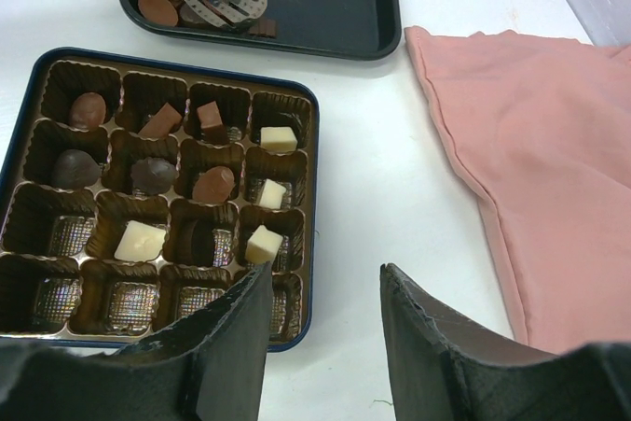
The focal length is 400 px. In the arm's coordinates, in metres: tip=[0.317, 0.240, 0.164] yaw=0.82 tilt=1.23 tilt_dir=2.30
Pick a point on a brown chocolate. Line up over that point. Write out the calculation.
Brown chocolate: pixel (214, 184)
Where the gripper would land: (277, 316)
Error right in the picture ≈ -0.051 m
Error up in the picture ≈ 0.088 m
Picture right, in the arm's axes = (cos(yaw), sin(yaw)) = (cos(0.82), sin(0.82)) = (0.682, 0.731)
Picture up, in the arm's axes = (-sin(yaw), cos(yaw)) = (-0.731, 0.682)
Move = error right * picture right + error up * picture up = -0.051 * (0.682, 0.731) + 0.088 * (-0.731, 0.682) = (-0.099, 0.023) m
New position = tip + move = (0.317, 0.240) + (-0.099, 0.023) = (0.218, 0.263) m
Length of the move = sqrt((-0.099)^2 + 0.023^2) = 0.102 m
Already lined up (within 0.02 m)? 0.102 >= 0.02, so no
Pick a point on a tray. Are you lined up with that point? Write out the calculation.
Tray: pixel (53, 293)
Where the gripper would land: (277, 316)
Error right in the picture ≈ -0.145 m
Error up in the picture ≈ 0.010 m
Picture right, in the arm's axes = (cos(yaw), sin(yaw)) = (cos(0.82), sin(0.82)) = (0.682, 0.731)
Picture up, in the arm's axes = (-sin(yaw), cos(yaw)) = (-0.731, 0.682)
Move = error right * picture right + error up * picture up = -0.145 * (0.682, 0.731) + 0.010 * (-0.731, 0.682) = (-0.106, -0.099) m
New position = tip + move = (0.317, 0.240) + (-0.106, -0.099) = (0.211, 0.141) m
Length of the move = sqrt((-0.106)^2 + (-0.099)^2) = 0.145 m
Lined up (within 0.02 m)? 0.145 >= 0.02, so no
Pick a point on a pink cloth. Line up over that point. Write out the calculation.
Pink cloth: pixel (585, 148)
Where the gripper would land: (277, 316)
Error right in the picture ≈ 0.267 m
Error up in the picture ≈ 0.149 m
Picture right, in the arm's axes = (cos(yaw), sin(yaw)) = (cos(0.82), sin(0.82)) = (0.682, 0.731)
Picture up, in the arm's axes = (-sin(yaw), cos(yaw)) = (-0.731, 0.682)
Move = error right * picture right + error up * picture up = 0.267 * (0.682, 0.731) + 0.149 * (-0.731, 0.682) = (0.073, 0.297) m
New position = tip + move = (0.317, 0.240) + (0.073, 0.297) = (0.390, 0.537) m
Length of the move = sqrt(0.073^2 + 0.297^2) = 0.306 m
Already lined up (within 0.02 m)? 0.306 >= 0.02, so no
